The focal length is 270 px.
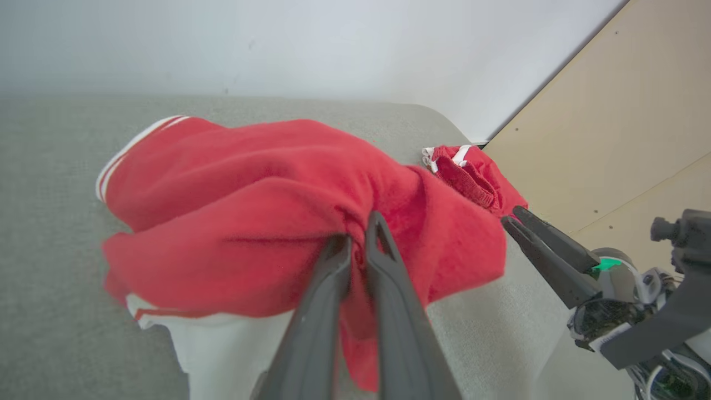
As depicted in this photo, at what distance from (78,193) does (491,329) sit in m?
0.399

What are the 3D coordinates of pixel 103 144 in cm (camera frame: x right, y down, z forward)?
(-20.9, -3.9, 22.1)

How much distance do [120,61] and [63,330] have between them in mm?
373

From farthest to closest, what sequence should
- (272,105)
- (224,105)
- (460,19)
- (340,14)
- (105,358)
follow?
(460,19) → (340,14) → (272,105) → (224,105) → (105,358)

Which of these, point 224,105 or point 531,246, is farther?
point 224,105

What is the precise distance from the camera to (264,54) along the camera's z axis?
1.497 ft

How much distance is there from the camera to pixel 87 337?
0.474 feet

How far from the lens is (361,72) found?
0.590 meters

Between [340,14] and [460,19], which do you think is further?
[460,19]

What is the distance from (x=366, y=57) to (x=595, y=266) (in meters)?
0.516

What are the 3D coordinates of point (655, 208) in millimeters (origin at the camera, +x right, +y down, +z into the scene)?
(843, 47, 709)

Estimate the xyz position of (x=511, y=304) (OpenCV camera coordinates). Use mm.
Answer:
(199, 142, 336)

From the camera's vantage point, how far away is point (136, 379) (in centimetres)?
14.4

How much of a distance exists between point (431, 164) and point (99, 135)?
38.5cm

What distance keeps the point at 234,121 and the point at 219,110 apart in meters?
0.026

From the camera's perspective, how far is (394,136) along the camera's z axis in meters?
0.450

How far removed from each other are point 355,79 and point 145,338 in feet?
1.875

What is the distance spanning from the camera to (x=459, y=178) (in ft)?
1.267

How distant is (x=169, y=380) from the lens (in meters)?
0.150

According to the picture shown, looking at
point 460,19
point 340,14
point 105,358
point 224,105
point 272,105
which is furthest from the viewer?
point 460,19

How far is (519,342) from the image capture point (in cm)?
31.1

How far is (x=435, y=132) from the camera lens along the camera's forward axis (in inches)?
21.08

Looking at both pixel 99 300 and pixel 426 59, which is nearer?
pixel 99 300
